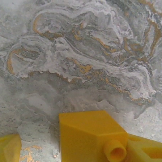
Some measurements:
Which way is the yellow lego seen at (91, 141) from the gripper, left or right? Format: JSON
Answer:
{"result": "right"}
